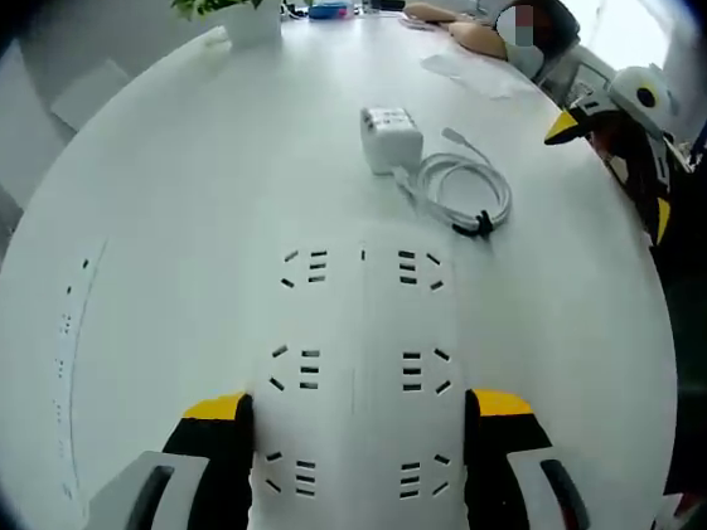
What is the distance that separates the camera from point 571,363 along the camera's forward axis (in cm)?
11.6

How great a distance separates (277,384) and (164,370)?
8.9 centimetres

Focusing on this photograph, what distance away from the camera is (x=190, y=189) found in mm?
185

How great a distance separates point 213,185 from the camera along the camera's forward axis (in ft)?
0.607

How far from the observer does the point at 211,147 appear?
211 millimetres

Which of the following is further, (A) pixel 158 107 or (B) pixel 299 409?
(A) pixel 158 107

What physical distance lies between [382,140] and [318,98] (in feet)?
0.471

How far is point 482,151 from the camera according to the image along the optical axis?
202 mm

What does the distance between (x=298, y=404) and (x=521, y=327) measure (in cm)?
12.6

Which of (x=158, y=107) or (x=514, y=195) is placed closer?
(x=514, y=195)

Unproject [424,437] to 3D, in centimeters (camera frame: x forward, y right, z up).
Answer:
(7.8, 2.5, -6.1)

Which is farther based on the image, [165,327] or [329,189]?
[329,189]

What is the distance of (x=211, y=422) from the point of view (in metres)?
0.072

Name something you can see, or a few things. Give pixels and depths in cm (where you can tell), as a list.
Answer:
- white charger (390, 139): 15.7 cm
- person (490, 32)
- white desk (163, 208): 17.7 cm
- white power strip (358, 359): 9.0 cm

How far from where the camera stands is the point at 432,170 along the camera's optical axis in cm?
18.3

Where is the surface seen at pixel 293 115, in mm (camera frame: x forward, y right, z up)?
(229, -59, 148)

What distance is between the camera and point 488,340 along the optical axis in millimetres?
128

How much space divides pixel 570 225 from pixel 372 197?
6.61 inches
